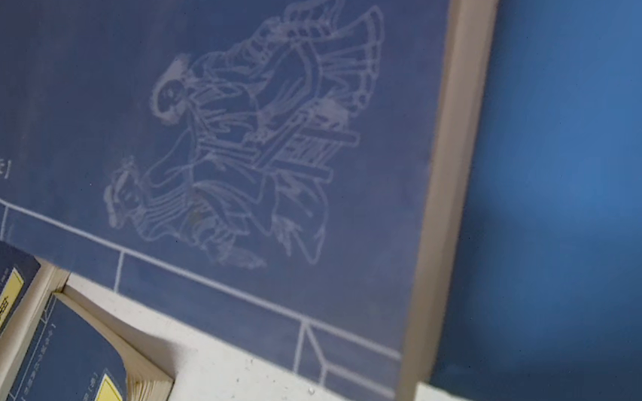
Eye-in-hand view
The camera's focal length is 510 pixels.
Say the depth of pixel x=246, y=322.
9.7 cm
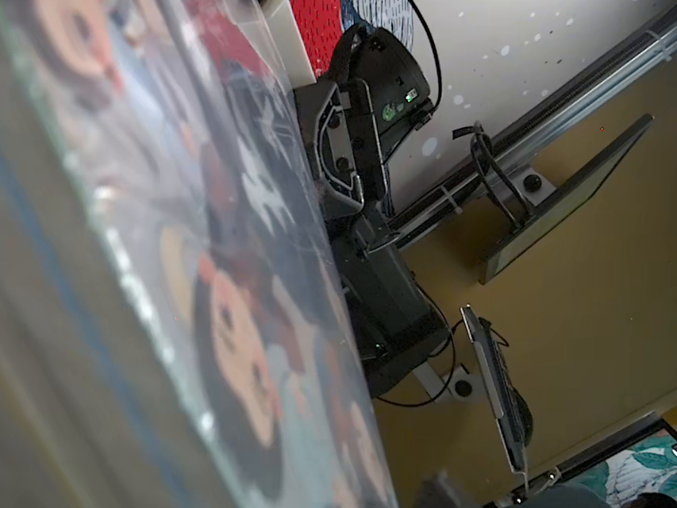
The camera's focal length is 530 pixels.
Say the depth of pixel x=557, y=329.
117.1 cm
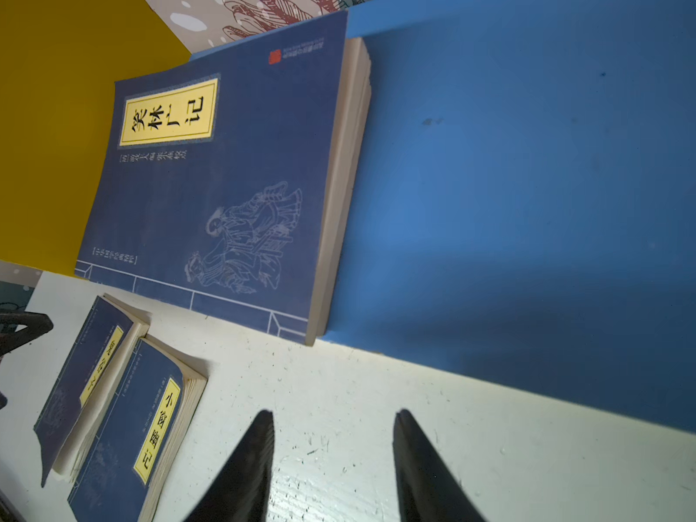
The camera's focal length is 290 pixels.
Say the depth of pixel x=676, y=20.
12.0 cm
